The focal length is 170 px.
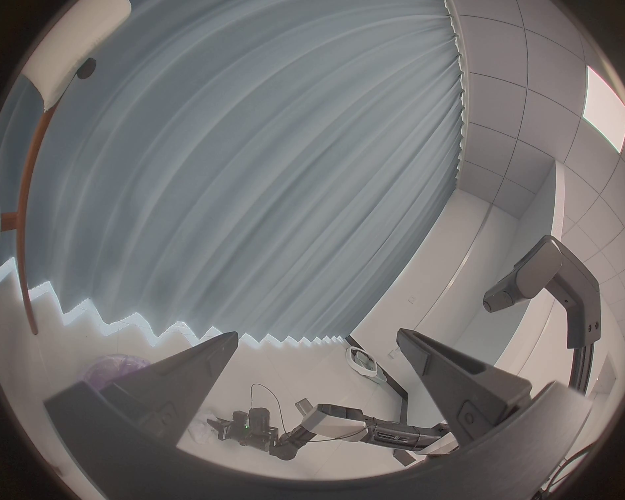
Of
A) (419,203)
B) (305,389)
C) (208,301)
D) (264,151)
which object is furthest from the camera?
(419,203)

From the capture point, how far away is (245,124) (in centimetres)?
39.7

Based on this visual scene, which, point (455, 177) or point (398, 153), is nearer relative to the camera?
point (398, 153)

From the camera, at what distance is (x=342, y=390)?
1085 millimetres

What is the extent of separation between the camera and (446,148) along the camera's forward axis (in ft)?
3.794

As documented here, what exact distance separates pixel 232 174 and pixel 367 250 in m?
0.950

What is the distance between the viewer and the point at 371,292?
1.683m

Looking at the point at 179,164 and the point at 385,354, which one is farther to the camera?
the point at 385,354

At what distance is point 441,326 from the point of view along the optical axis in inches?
62.96

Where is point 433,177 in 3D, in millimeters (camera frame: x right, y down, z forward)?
(1059, -632, 1233)

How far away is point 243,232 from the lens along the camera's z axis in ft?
2.056

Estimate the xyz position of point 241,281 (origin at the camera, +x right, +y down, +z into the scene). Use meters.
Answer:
(-0.280, 0.124, 0.645)

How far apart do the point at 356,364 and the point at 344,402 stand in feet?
2.046

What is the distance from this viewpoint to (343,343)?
6.591 feet

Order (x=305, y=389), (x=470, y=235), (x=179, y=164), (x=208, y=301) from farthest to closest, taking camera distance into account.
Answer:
(x=470, y=235)
(x=305, y=389)
(x=208, y=301)
(x=179, y=164)

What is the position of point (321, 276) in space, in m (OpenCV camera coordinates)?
(0.052, 0.151, 0.967)

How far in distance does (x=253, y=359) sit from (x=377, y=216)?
3.587ft

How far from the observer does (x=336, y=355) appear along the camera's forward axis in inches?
62.02

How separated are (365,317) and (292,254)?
1.799 meters

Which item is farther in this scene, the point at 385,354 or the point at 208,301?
the point at 385,354

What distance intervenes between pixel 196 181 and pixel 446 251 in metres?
2.503

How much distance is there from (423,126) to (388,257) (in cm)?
107.3

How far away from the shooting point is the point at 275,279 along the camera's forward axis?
2.582ft
